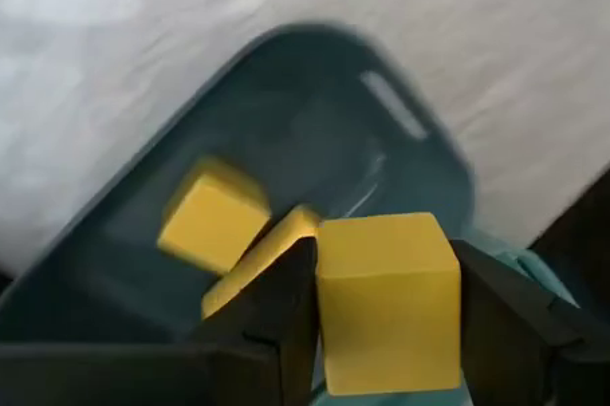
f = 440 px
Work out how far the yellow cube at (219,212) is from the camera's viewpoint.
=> ~15.9 cm.
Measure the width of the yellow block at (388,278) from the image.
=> ~2.7 cm.
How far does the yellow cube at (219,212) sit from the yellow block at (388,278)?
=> ~9.3 cm.
